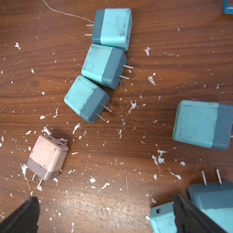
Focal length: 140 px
Question: Tell me if the lone pink plug near (48, 158) is further right than the fingers. Reply YES or NO.
Answer: NO.

Question: What is the depth gap between the gripper fingertips and the lone pink plug near (48, 158), along the approach direction only?
Answer: 8.4 cm.

